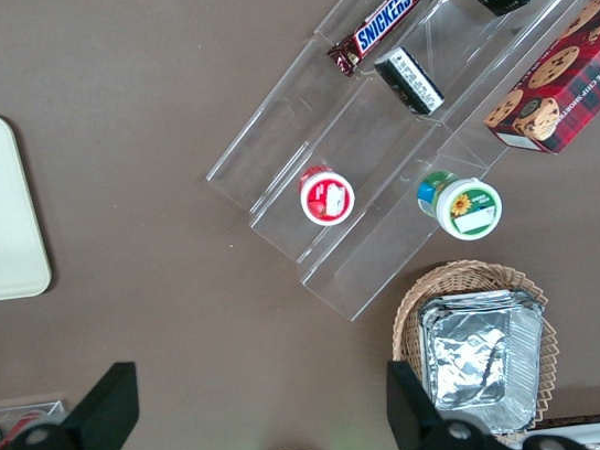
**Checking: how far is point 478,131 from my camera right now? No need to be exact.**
21 inches

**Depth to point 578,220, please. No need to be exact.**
25 inches

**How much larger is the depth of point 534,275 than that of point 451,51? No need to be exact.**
4 inches

